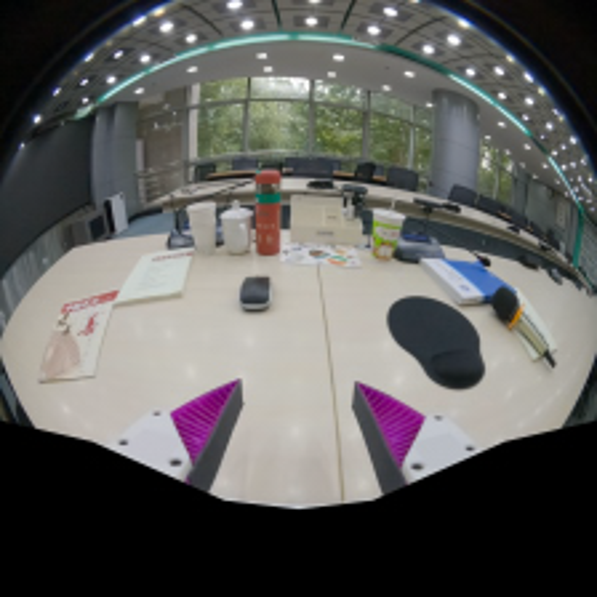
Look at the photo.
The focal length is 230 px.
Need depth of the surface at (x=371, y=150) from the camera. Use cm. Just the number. 449.4
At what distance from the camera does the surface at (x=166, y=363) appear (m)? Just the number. 0.302
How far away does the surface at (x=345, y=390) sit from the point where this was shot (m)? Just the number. 0.286
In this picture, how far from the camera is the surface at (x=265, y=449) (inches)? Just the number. 8.5
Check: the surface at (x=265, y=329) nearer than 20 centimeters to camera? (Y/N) N
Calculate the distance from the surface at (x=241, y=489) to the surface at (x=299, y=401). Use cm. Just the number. 13.6
